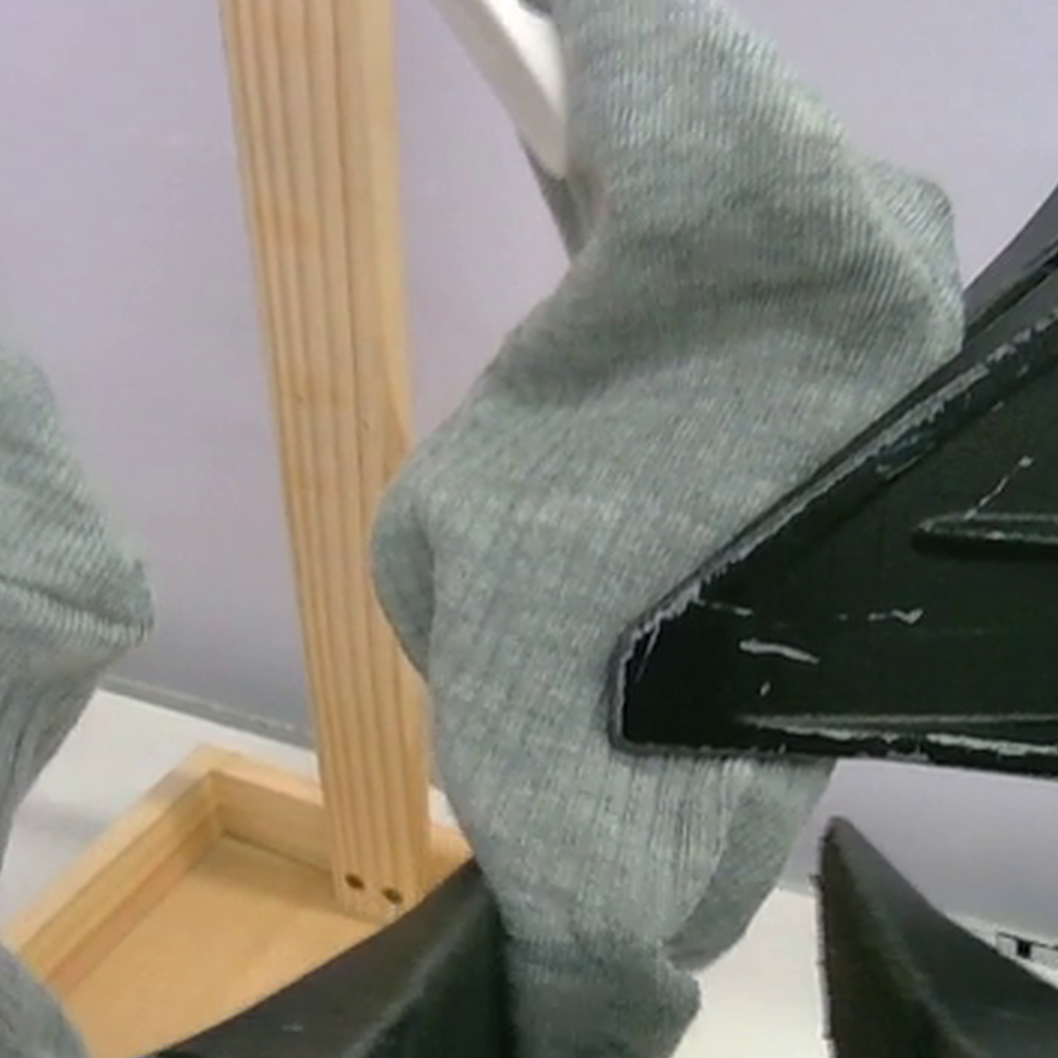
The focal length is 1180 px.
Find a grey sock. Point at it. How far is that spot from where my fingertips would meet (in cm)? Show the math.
Where the fingertips would meet: at (666, 850), depth ≈ 14.9 cm
Grey sock: at (759, 289), depth ≈ 11.1 cm
Ahead = object depth - fingertip depth = 11.1 - 14.9 = -3.8 cm
Right of the fingertips ≈ 0.9 cm
Down from the fingertips ≈ -5.8 cm
Distance = √(ahead² + right² + down²) = √((-3.8)² + 0.9² + (-5.8)²) = 7.0 cm
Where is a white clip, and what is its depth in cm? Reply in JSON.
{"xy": [514, 43], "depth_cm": 11.2}
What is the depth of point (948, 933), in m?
0.114
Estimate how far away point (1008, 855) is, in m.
0.649
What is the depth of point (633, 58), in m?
0.105
